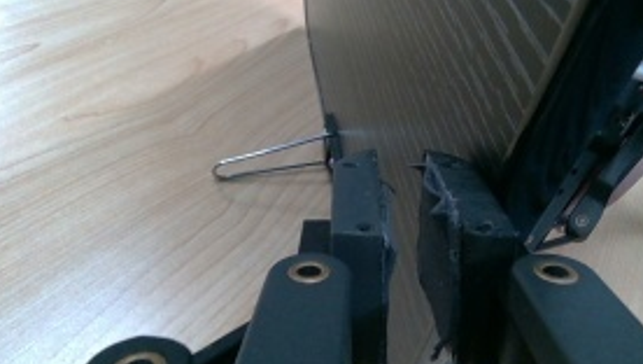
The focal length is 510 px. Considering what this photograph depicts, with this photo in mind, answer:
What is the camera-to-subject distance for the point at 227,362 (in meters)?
0.070

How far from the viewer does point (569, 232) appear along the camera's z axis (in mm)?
199

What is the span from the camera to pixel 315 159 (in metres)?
0.322

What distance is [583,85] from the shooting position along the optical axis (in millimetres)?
68

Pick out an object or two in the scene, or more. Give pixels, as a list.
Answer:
- thin wire stand [269, 152]
- plain back panel [415, 36]

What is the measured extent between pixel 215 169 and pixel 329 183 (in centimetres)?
6.9

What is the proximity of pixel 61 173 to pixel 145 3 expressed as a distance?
0.518ft

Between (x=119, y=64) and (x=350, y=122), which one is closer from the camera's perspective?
(x=350, y=122)

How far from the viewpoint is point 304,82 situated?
364 millimetres

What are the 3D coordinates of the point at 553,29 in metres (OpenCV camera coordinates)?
(0.032, -0.021, 0.067)

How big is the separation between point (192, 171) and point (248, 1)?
17.9 centimetres

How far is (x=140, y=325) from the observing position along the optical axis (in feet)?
0.747

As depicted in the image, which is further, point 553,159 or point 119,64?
point 119,64

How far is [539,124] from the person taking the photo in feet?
0.244

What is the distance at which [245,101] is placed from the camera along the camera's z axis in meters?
0.335

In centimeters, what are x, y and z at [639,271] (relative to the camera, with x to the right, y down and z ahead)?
(23.1, 6.5, 35.2)

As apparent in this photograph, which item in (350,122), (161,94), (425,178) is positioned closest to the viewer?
(425,178)

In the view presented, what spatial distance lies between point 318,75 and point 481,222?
29.3cm
